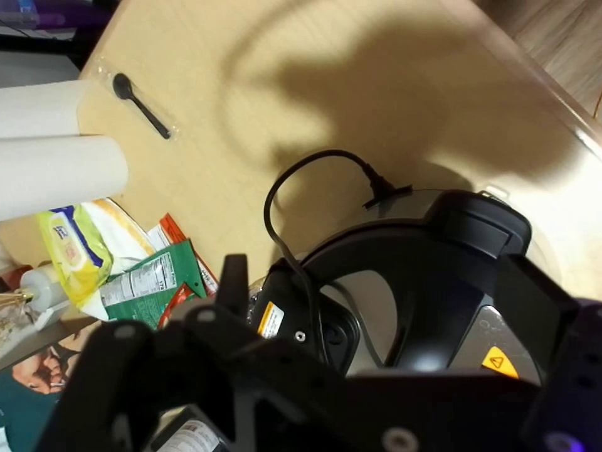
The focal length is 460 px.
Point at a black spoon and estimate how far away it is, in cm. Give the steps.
Pixel: (142, 106)
Edges: (114, 76), (160, 135)
Size in the image = √((160 - 114)² + (135 - 76)²) = 75 px
Actual size ≈ 12.3 cm
Distance = focal length · actual size / size in the image = 460 · 12.3 / 75 = 75.4 cm
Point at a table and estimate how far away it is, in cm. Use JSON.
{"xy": [358, 100], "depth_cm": 60.4}
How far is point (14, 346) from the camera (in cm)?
81.7
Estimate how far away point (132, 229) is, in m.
0.795
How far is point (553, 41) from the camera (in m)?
1.157
